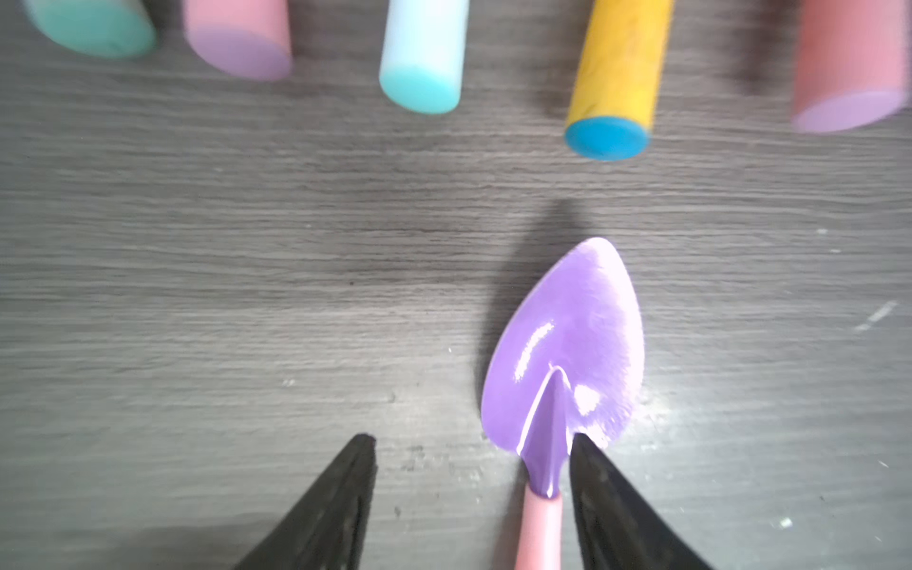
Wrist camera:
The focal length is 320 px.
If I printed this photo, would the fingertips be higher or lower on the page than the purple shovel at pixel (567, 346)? lower
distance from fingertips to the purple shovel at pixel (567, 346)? 6.1 cm
